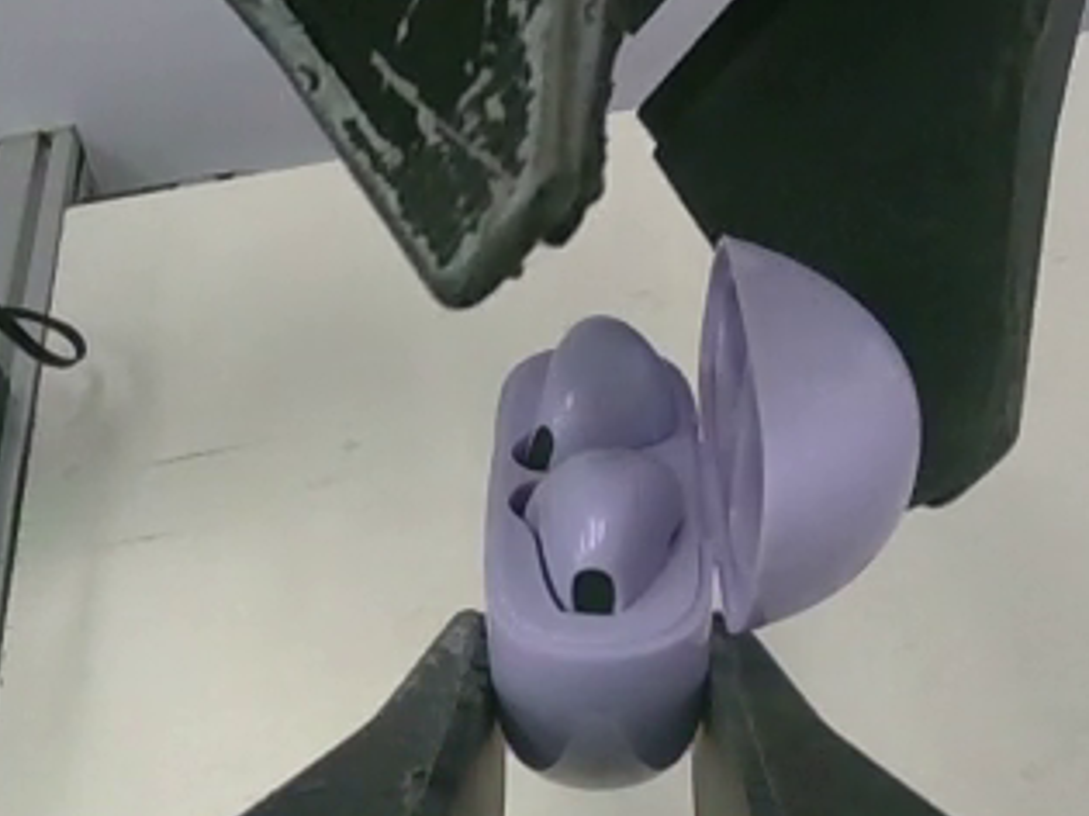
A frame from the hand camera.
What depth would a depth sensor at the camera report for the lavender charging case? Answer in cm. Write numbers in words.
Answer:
Twelve centimetres.
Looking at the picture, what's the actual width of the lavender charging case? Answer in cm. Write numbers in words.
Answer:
Five centimetres.
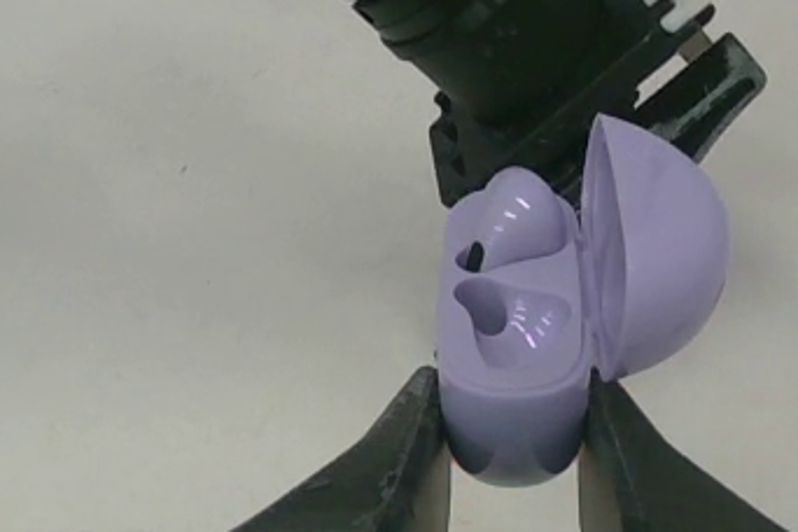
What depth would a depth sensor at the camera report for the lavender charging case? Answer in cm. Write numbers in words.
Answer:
Twelve centimetres.
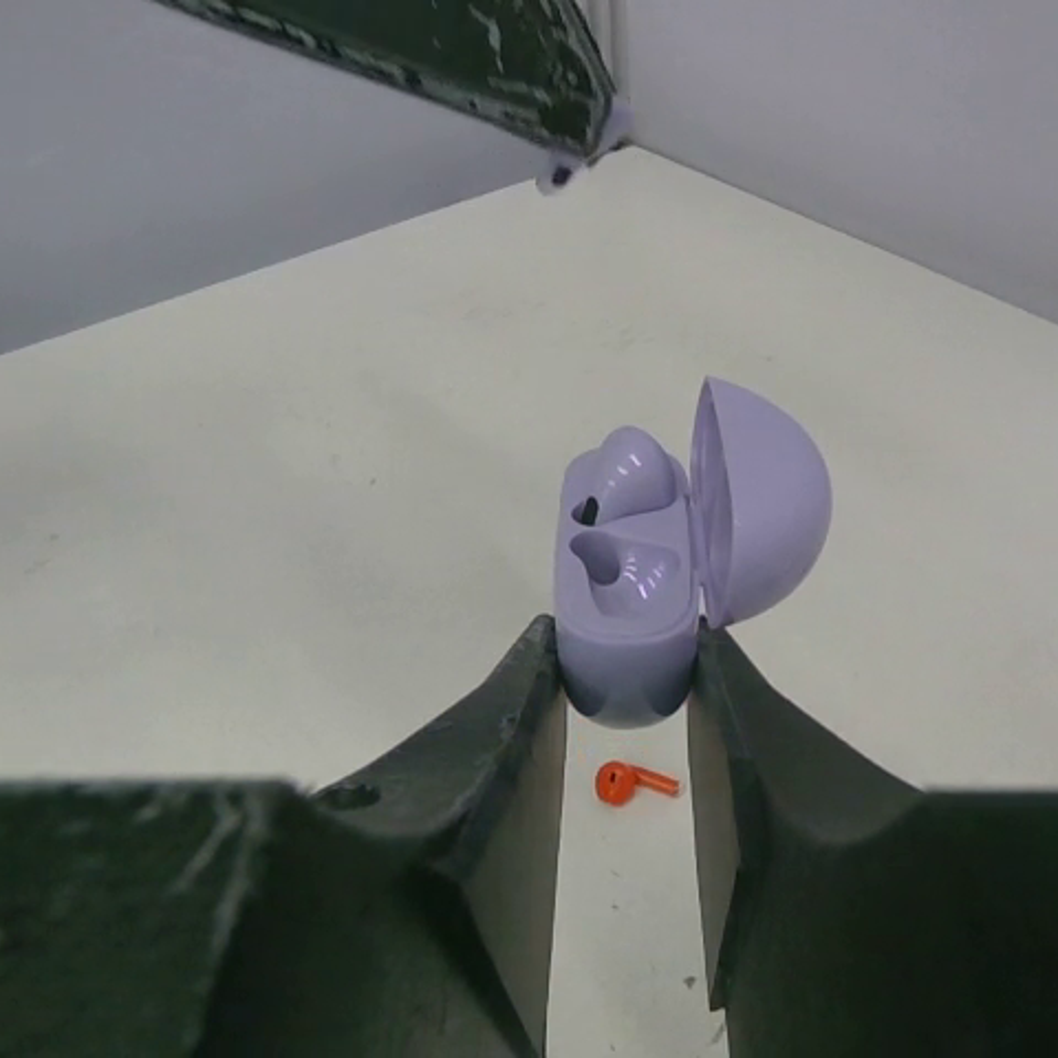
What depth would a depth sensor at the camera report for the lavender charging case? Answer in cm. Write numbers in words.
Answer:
Thirteen centimetres.
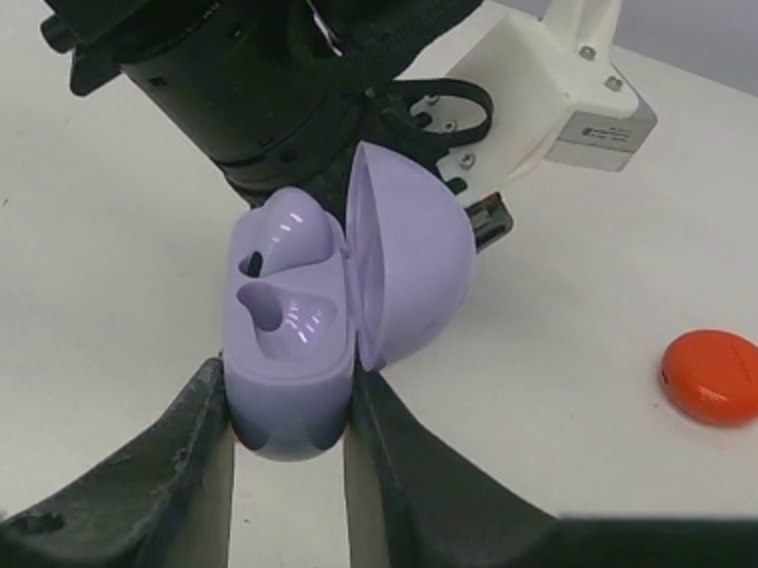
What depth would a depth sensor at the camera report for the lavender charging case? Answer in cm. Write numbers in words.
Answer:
Twelve centimetres.
